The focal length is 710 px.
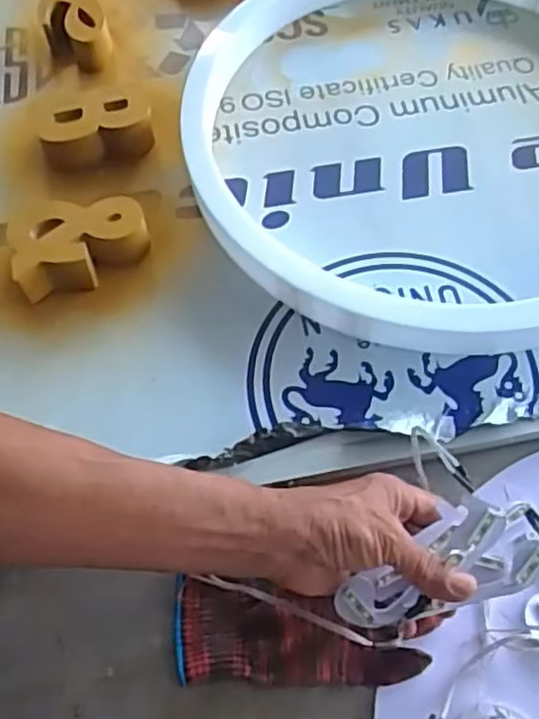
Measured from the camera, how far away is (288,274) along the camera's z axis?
0.599 m

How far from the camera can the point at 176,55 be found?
77.2cm

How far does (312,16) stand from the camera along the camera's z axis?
0.788 meters

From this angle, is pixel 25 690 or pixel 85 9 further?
pixel 85 9

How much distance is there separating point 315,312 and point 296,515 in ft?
0.743

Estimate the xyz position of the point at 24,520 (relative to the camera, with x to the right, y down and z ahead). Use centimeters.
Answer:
(-12.5, 8.1, 38.1)

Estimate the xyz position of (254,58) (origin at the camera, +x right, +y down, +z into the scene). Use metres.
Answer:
(-0.016, -0.333, 0.766)

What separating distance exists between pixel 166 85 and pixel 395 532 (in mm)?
529

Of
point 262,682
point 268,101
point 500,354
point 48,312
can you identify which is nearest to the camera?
point 262,682

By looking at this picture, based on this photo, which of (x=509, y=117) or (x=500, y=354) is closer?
(x=500, y=354)

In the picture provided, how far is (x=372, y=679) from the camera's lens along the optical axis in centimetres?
50.3

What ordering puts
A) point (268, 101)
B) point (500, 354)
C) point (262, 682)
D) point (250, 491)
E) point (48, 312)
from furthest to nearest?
point (268, 101), point (48, 312), point (500, 354), point (262, 682), point (250, 491)

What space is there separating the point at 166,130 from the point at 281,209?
0.475 ft

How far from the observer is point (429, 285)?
621mm

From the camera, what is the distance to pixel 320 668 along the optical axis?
0.504m

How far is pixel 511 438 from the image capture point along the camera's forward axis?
55.8 centimetres

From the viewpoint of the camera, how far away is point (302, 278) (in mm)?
590

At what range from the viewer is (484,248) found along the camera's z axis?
0.632 m

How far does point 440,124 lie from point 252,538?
0.487m

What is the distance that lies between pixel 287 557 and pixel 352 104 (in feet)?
1.614

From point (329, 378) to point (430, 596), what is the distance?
0.657 ft

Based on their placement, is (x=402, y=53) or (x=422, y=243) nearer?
(x=422, y=243)

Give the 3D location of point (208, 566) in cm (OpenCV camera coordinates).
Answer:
(-3.5, 11.9, 42.7)
